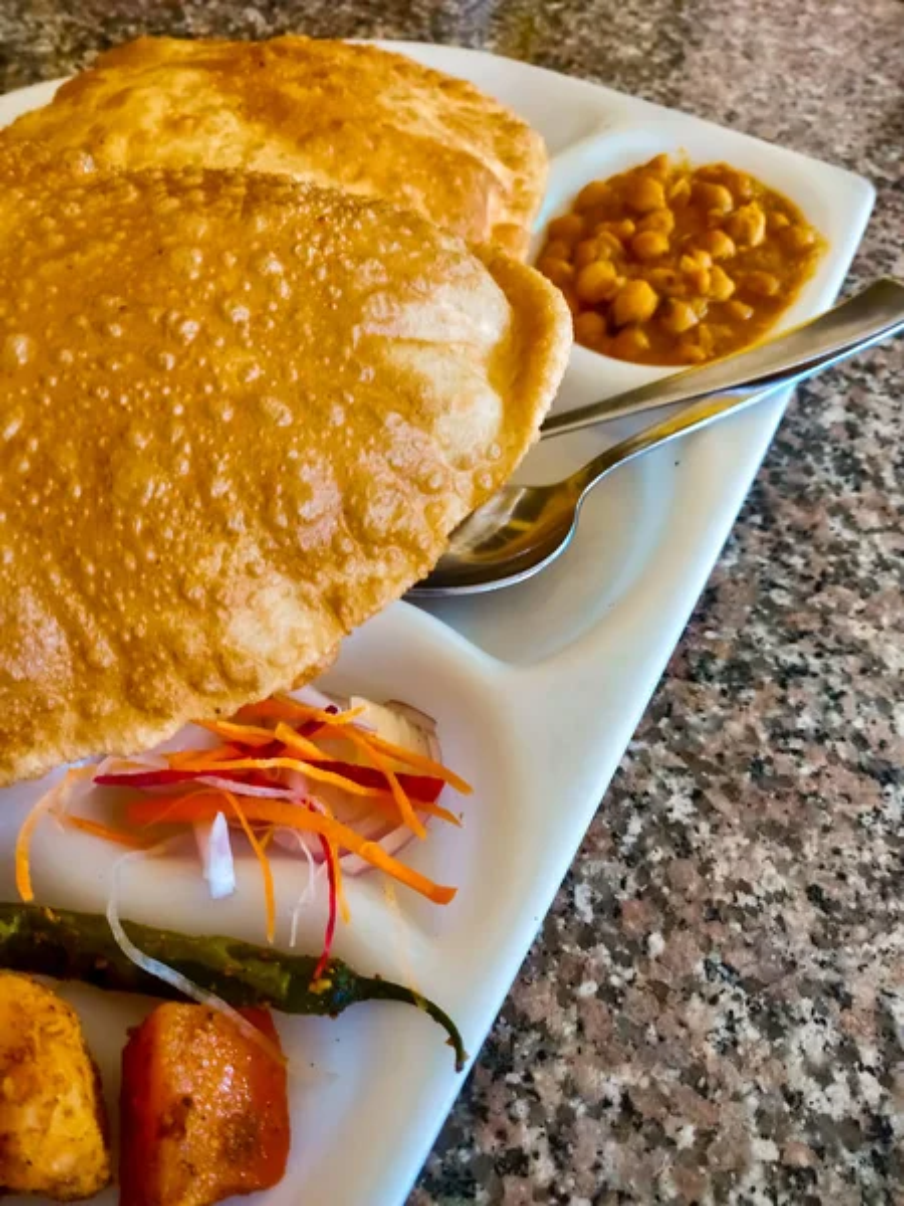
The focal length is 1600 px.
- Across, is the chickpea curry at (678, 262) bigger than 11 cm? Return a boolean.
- false
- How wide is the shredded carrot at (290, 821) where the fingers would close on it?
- about 0.4 cm
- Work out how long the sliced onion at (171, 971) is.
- about 4.5 cm
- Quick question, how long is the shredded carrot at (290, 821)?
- about 6.2 cm
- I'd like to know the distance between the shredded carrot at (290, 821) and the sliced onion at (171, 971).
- about 3.6 cm
